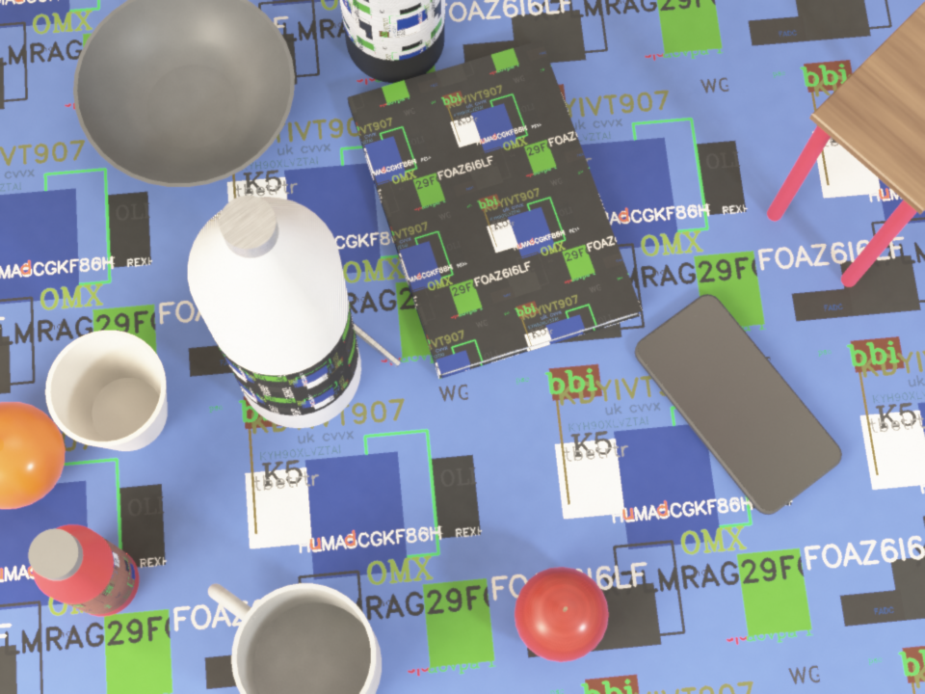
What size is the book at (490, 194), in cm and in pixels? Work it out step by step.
Physical span ≈ 22.7 cm
Edges: (448, 67), (541, 346)
Span in the image = √((541 − 448)² + (346 − 67)²) = 294 px
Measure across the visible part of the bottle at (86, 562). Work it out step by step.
Physical span ≈ 4.6 cm
Edges: (66, 603), (99, 536)
Span in the image = √((99 − 66)² + (603 − 536)²) = 75 px
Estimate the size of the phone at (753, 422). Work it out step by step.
Physical span ≈ 15.4 cm
Edges: (670, 318), (806, 488)
Span in the image = √((806 − 670)² + (488 − 318)²) = 218 px
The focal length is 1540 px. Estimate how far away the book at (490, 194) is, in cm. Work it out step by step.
Distance from the camera = focal length × physical span ÷ span in the image = 1540 × 22.7 ÷ 294 = 118.9 cm
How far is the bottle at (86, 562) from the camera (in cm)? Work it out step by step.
Distance from the camera = focal length × physical span ÷ span in the image = 1540 × 4.6 ÷ 75 = 94.5 cm
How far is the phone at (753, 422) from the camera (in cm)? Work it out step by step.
Distance from the camera = focal length × physical span ÷ span in the image = 1540 × 15.4 ÷ 218 = 108.8 cm
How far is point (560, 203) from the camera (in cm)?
113.5
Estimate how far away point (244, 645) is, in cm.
99.8
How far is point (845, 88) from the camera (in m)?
0.97
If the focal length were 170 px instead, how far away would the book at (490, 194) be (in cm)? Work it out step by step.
Distance from the camera = focal length × physical span ÷ span in the image = 170 × 22.7 ÷ 294 = 13.1 cm
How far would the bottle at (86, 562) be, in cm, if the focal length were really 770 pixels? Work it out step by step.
Distance from the camera = focal length × physical span ÷ span in the image = 770 × 4.6 ÷ 75 = 47.2 cm
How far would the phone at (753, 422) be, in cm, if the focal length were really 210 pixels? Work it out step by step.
Distance from the camera = focal length × physical span ÷ span in the image = 210 × 15.4 ÷ 218 = 14.8 cm
